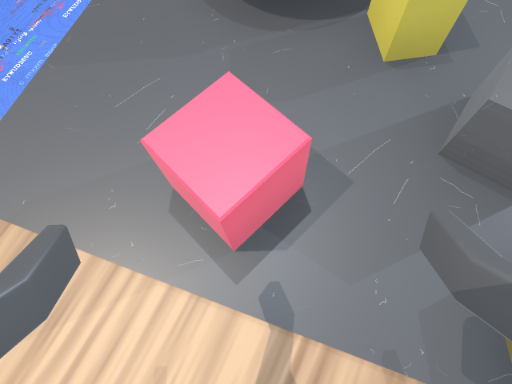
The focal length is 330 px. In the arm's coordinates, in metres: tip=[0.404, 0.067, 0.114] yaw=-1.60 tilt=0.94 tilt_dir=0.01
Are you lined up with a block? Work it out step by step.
Block: pixel (412, 26)
Where the gripper would land, going straight down: (262, 284)
Gap right in the picture ≈ 0.094 m
Gap up in the picture ≈ 0.137 m
Picture right, in the arm's axes = (cos(yaw), sin(yaw)) = (cos(-1.60), sin(-1.60)) = (-0.029, -1.000)
Picture up, in the arm's axes = (-sin(yaw), cos(yaw)) = (1.000, -0.029)
Move = gap right × picture right + gap up × picture up = 0.094 × (-0.029, -1.000) + 0.137 × (1.000, -0.029) = (0.134, -0.098) m
New position = tip + move = (0.404, 0.067) + (0.134, -0.098) = (0.538, -0.031) m
Length of the move = √(0.134² + (-0.098)²) = 0.166 m
Lined up (within 0.02 m)? 0.166 ≥ 0.02, so no
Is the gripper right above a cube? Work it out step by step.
Cube: pixel (231, 158)
Where the gripper would land, going straight down: (262, 284)
Gap right in the picture ≈ -0.009 m
Gap up in the picture ≈ 0.044 m
Picture right, in the arm's axes = (cos(yaw), sin(yaw)) = (cos(-1.60), sin(-1.60)) = (-0.029, -1.000)
Picture up, in the arm's axes = (-sin(yaw), cos(yaw)) = (1.000, -0.029)
Move = gap right × picture right + gap up × picture up = -0.009 × (-0.029, -1.000) + 0.044 × (1.000, -0.029) = (0.044, 0.008) m
New position = tip + move = (0.404, 0.067) + (0.044, 0.008) = (0.448, 0.075) m
Length of the move = √(0.044² + 0.008²) = 0.045 m
Lined up (within 0.02 m)? 0.045 ≥ 0.02, so no
